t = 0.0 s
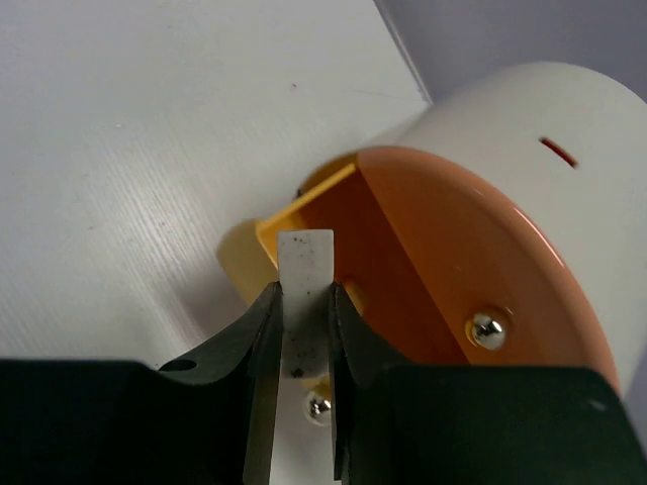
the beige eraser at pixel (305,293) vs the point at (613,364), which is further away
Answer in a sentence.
Comparing how far the beige eraser at pixel (305,293) and the point at (613,364) are from the camera, the farther is the point at (613,364).
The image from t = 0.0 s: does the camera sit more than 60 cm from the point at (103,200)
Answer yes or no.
no
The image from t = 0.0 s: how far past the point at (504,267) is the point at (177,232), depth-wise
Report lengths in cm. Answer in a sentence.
Taking the point at (504,267) as the reference, the point at (177,232) is farther away by 15.5 cm.
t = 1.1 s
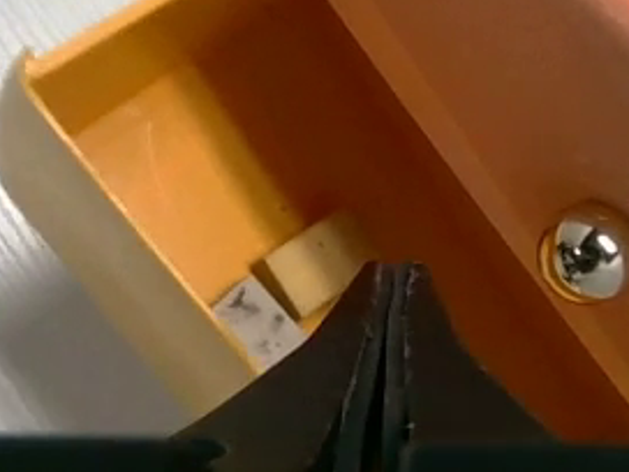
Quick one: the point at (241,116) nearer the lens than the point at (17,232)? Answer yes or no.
yes
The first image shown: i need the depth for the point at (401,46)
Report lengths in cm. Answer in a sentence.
The camera depth at the point at (401,46) is 50.6 cm.
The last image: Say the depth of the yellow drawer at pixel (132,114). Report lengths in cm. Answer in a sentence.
Seen from the camera, the yellow drawer at pixel (132,114) lies at a depth of 27.9 cm.
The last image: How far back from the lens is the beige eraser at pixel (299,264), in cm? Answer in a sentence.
From the look of it, the beige eraser at pixel (299,264) is 27.5 cm from the camera.
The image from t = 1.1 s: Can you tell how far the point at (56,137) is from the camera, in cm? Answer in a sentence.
The point at (56,137) is at a depth of 19.5 cm.
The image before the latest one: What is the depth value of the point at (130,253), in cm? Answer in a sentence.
From the lens, the point at (130,253) is about 32.1 cm away.
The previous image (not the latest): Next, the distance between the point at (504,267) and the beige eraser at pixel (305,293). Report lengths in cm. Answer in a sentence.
The segment joining the point at (504,267) and the beige eraser at pixel (305,293) has a length of 10.2 cm.
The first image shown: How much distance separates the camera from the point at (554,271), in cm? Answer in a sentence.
The point at (554,271) lies at roughly 17.0 cm from the camera.
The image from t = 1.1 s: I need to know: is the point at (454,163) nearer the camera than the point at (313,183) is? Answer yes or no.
yes
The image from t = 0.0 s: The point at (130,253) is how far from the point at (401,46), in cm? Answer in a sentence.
The distance of the point at (401,46) from the point at (130,253) is about 41.2 cm.
